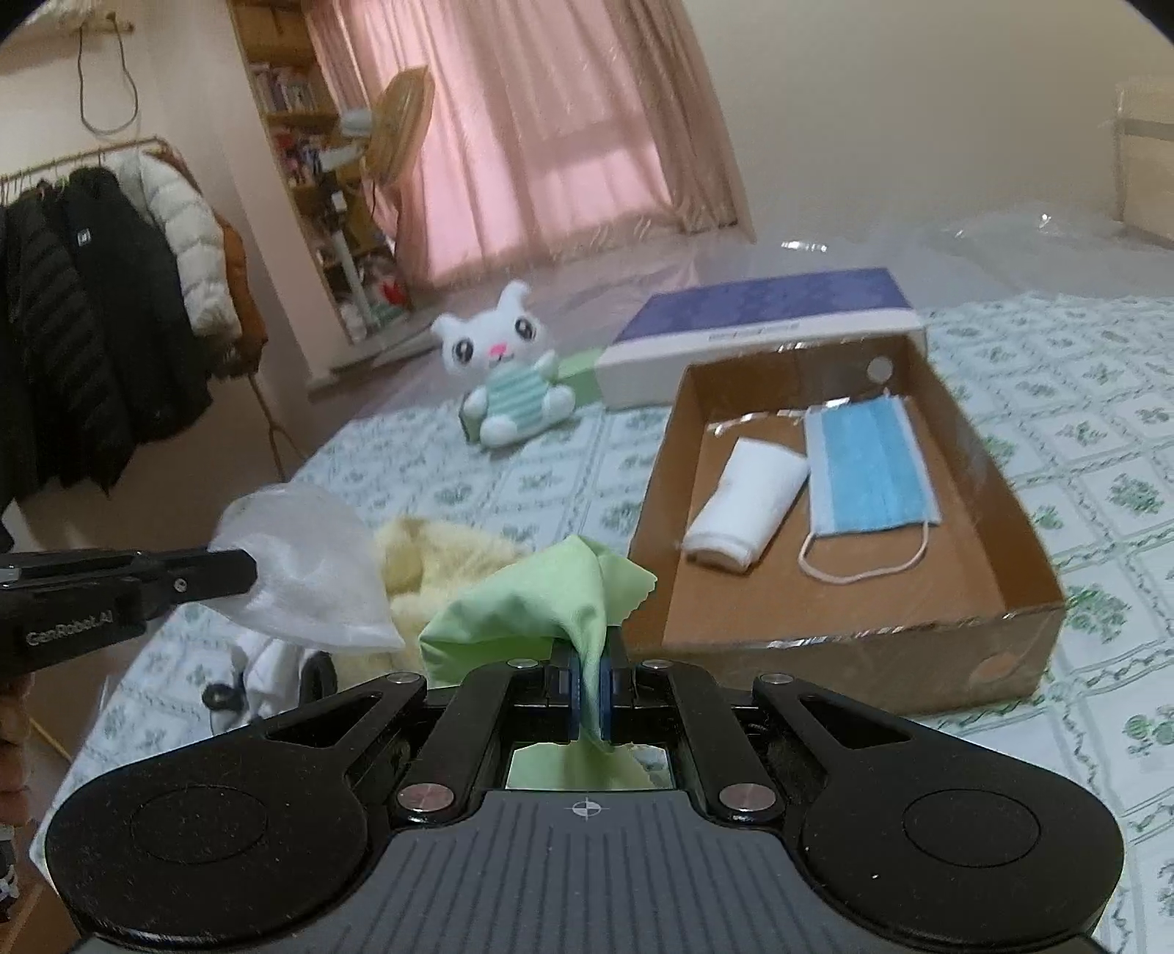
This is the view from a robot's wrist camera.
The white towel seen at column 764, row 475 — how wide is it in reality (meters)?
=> Best guess: 0.050 m.
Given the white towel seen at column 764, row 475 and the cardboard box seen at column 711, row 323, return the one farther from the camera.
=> The cardboard box, by depth.
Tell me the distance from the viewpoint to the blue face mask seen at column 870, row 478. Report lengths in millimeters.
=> That's 365 mm.
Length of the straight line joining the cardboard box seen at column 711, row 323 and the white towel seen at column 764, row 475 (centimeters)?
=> Around 28.4 cm, point to point.
